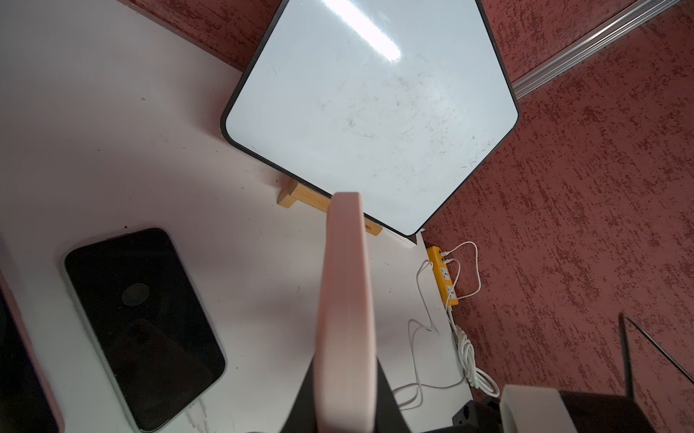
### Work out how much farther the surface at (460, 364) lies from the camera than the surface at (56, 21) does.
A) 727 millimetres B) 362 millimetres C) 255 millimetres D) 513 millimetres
B

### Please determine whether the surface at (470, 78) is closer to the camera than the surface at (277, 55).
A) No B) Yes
A

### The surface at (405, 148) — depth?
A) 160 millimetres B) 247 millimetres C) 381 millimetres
C

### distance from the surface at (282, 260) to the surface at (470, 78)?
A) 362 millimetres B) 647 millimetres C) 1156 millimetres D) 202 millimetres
A

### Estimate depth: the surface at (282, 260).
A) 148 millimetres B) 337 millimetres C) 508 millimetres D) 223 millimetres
B

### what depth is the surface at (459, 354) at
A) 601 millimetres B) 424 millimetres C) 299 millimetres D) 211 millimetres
A

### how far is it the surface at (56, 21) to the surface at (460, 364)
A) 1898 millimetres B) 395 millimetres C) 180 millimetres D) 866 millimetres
D

